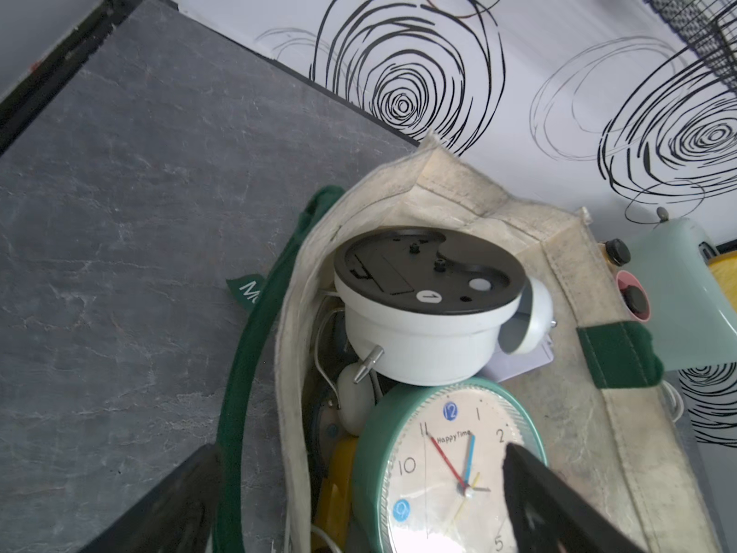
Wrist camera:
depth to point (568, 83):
19.1in
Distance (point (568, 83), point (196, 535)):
25.1in
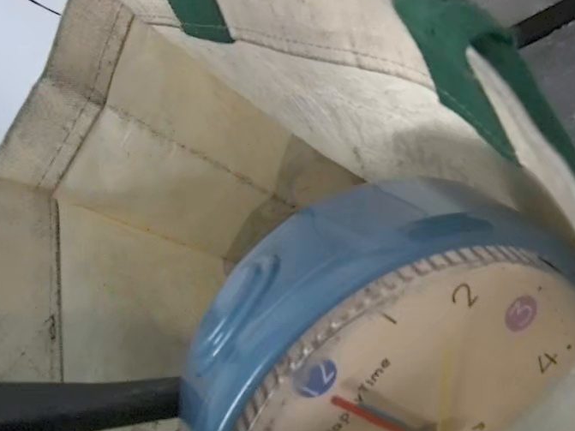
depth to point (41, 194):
12.7in
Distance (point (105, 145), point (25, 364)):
4.1in
